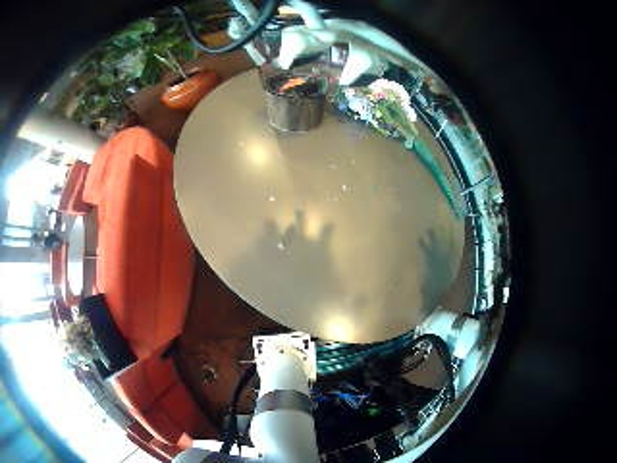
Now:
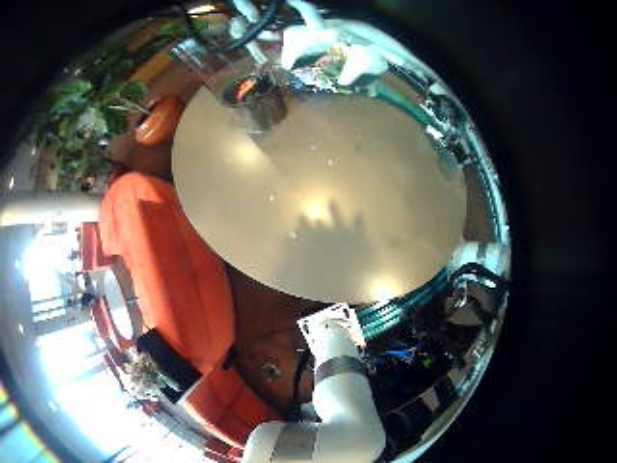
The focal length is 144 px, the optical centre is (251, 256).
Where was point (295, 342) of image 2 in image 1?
[242, 353]
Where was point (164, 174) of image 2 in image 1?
[172, 142]
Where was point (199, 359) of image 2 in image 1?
[138, 342]
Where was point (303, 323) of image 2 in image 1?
[258, 341]
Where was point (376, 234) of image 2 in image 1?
[364, 275]
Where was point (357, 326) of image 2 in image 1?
[313, 360]
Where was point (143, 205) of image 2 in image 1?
[137, 162]
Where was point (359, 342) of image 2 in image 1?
[310, 375]
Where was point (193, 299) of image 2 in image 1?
[151, 278]
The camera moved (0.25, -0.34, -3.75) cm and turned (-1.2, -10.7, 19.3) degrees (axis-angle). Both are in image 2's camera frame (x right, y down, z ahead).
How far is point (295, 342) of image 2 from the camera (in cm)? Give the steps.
In image 1: (242, 353)
Lens distortion: too large to triangulate
Depth by eye ≈ 101.3 cm
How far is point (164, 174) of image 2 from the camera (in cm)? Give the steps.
In image 1: (172, 142)
Lens distortion: too large to triangulate
Depth by eye ≈ 134.4 cm
